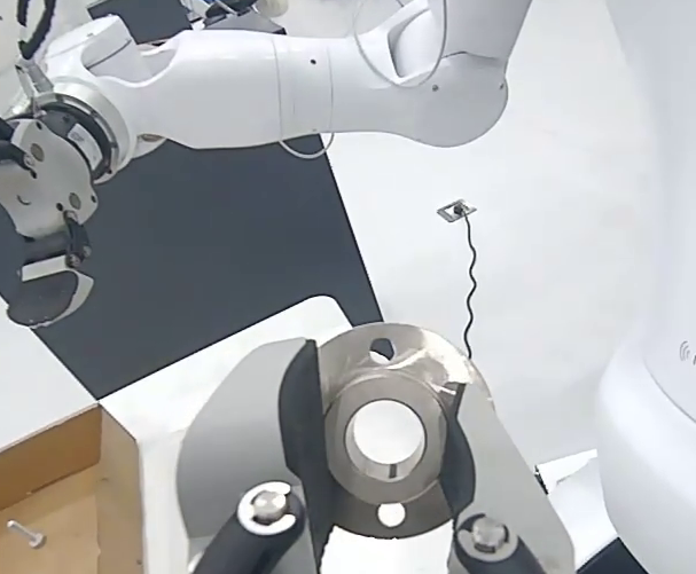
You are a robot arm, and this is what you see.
Of the spot at pixel (164, 172) and the metal flange at (385, 380), the more remote from the camera is the spot at pixel (164, 172).
Of the spot at pixel (507, 418) and the spot at pixel (303, 463), the more remote from the camera is the spot at pixel (507, 418).
Of the spot at pixel (255, 232) and the spot at pixel (208, 490), the more remote from the camera is the spot at pixel (255, 232).
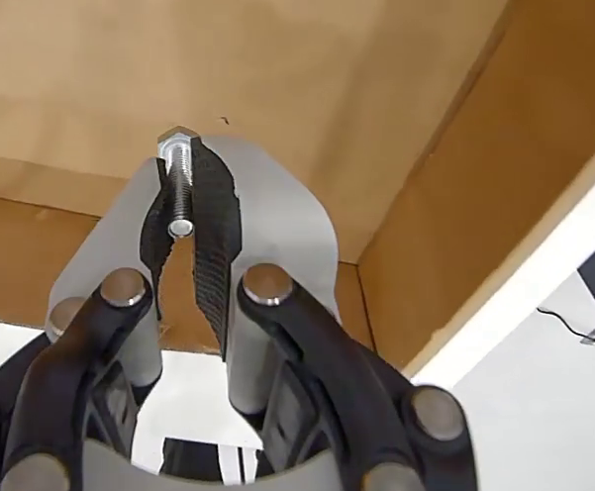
Of the spot at pixel (507, 239) and the threaded steel bolt at (178, 196), the more remote from the camera is the spot at pixel (507, 239).
Of the spot at pixel (158, 25) and the spot at pixel (247, 359), the more remote from the camera is the spot at pixel (158, 25).
Of the spot at pixel (330, 421) and the spot at pixel (49, 127), the more remote from the camera is the spot at pixel (49, 127).
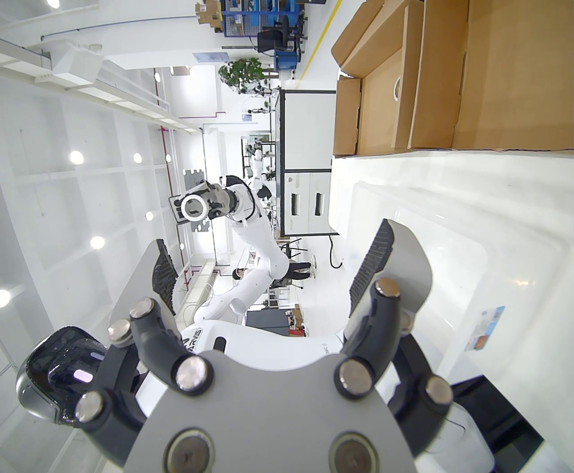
Of the spot at pixel (87, 314) and the spot at pixel (115, 226), the more remote from the camera is the spot at pixel (115, 226).
Of the spot at pixel (134, 39) and the spot at pixel (63, 363), the more remote from the camera is the spot at pixel (134, 39).
Of the spot at pixel (290, 153) and the spot at pixel (70, 230), the more remote from the camera is the spot at pixel (70, 230).
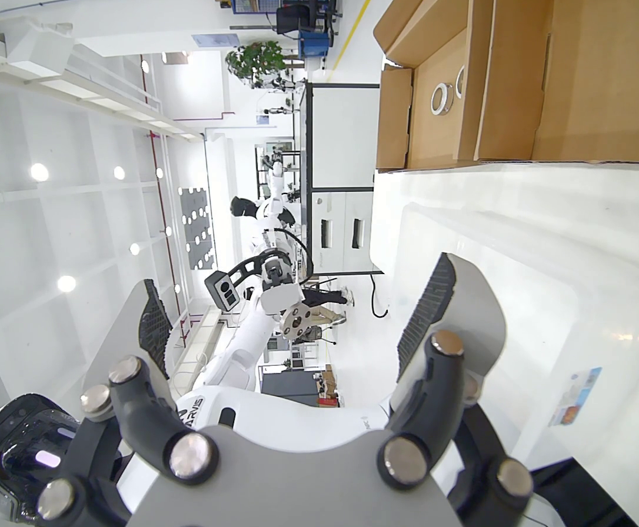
Of the spot at pixel (86, 166) and the sticker at (576, 396), the more remote from the camera is the spot at pixel (86, 166).
Of the spot at pixel (346, 77) and the spot at pixel (419, 427), the more remote from the camera is the spot at pixel (346, 77).
Of the spot at pixel (36, 33) and the spot at pixel (199, 273), the more remote from the camera is the spot at pixel (199, 273).
